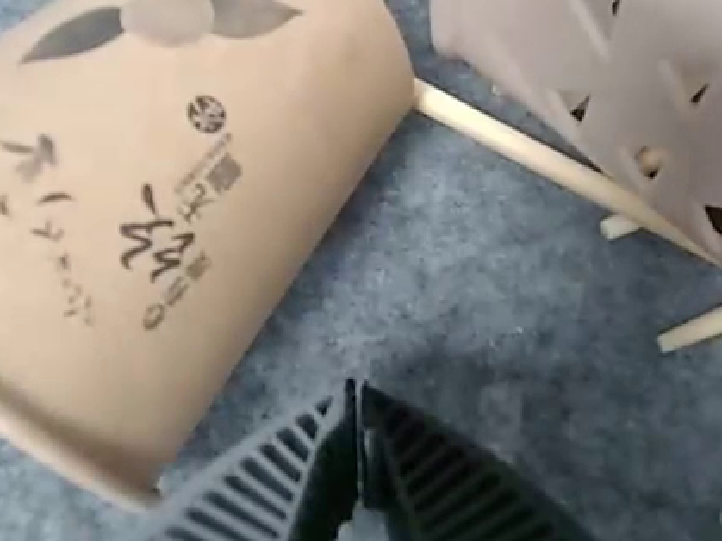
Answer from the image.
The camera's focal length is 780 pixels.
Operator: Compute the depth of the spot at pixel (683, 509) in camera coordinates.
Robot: ~141 millimetres.
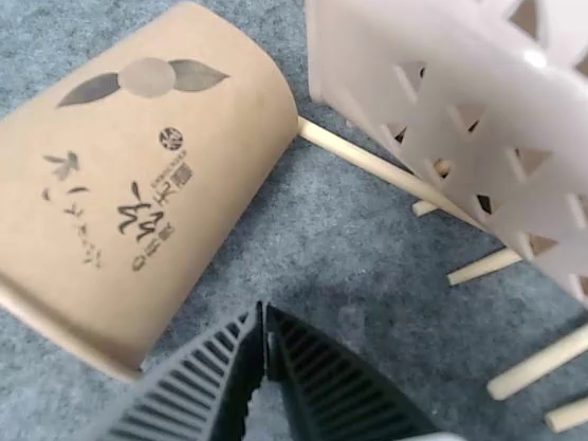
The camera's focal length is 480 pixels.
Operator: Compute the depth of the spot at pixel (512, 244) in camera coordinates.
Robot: ~139 millimetres.
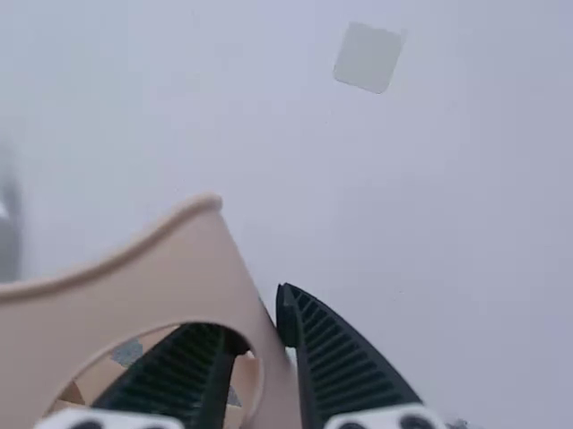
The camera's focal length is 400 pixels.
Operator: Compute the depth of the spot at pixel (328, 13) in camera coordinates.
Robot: ~384 millimetres.
